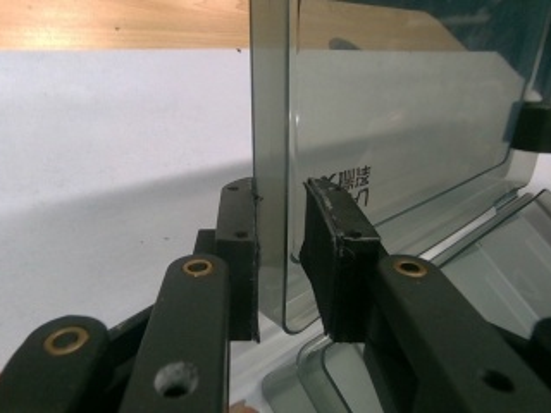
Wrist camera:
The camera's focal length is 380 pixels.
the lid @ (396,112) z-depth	17 cm
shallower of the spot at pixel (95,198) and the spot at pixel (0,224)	the spot at pixel (0,224)
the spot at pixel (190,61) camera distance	20 cm
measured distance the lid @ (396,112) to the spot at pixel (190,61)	11 cm
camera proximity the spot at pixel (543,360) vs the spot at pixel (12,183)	the spot at pixel (543,360)
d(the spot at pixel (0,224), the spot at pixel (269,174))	9 cm
